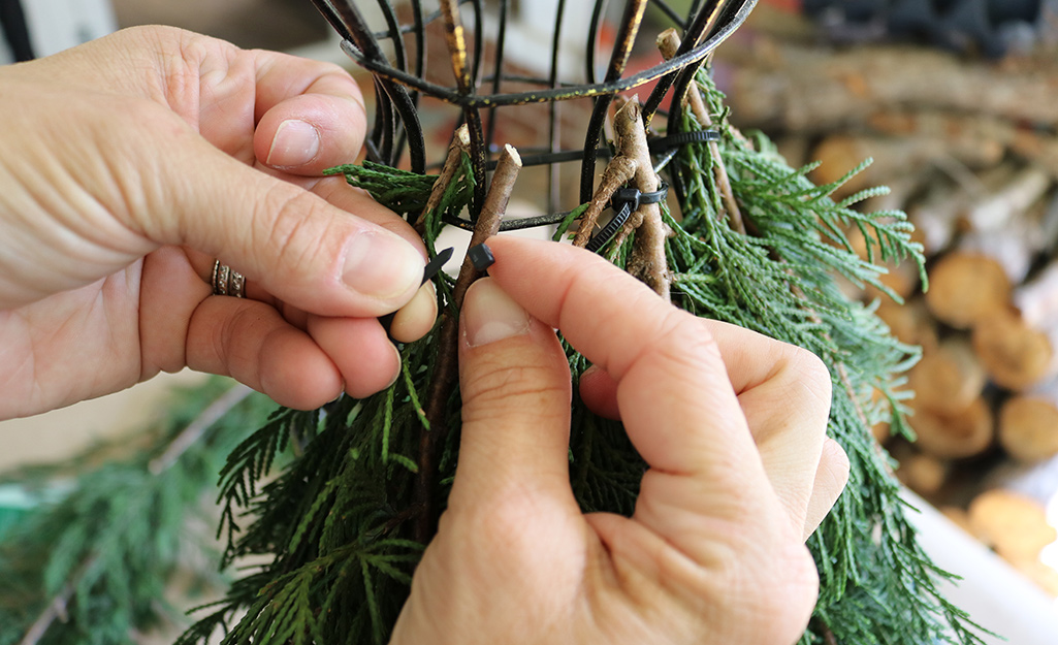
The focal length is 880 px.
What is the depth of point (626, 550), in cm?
19.8
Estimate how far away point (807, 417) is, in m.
0.223
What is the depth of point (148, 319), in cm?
29.5
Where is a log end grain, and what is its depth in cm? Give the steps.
Pixel: (955, 431)
Endpoints: (916, 433), (993, 427)
Size in the image = √((993 − 916)² + (433 − 427)²) = 77 px
Real size ≈ 6.0 cm
Distance from the camera = focal length × real size / size in the image = 880 × 6.0 / 77 = 68.6 cm
